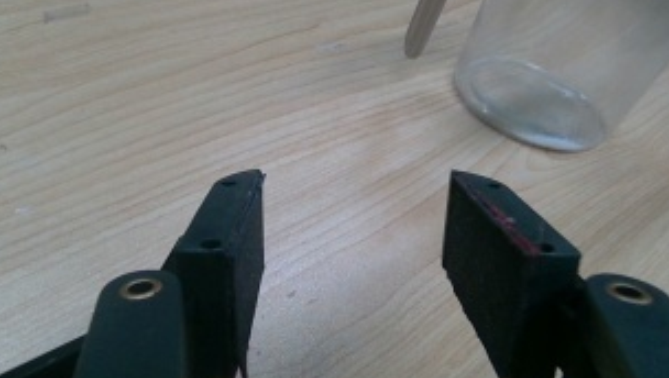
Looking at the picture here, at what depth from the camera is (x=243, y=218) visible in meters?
0.08

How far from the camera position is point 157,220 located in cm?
14.9

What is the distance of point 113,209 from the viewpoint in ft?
0.49

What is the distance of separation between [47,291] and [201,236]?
0.264 feet

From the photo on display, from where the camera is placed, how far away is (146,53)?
0.21m

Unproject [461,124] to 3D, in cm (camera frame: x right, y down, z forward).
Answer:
(5.6, -2.9, 21.6)

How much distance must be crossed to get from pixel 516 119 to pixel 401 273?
97 mm

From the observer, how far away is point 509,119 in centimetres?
21.0

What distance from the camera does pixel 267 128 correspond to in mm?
189

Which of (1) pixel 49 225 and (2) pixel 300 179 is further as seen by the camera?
(2) pixel 300 179

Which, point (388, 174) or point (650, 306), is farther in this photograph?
point (388, 174)

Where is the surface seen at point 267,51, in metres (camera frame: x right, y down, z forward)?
(-0.032, -0.066, 0.226)

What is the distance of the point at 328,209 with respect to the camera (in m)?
0.17

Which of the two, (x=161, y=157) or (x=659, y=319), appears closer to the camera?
(x=659, y=319)

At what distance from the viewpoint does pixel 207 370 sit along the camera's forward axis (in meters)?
0.08

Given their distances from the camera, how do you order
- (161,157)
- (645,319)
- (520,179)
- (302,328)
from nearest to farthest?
(645,319) → (302,328) → (161,157) → (520,179)

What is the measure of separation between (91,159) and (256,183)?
0.312 feet

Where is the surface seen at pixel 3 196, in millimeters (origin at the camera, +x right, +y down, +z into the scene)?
(-104, 2, 144)

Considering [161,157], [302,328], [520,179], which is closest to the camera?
[302,328]

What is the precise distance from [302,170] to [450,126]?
7.5 cm

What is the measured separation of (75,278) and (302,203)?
7.4cm

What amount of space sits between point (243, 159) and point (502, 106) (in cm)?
11.4

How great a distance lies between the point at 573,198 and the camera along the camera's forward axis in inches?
7.68
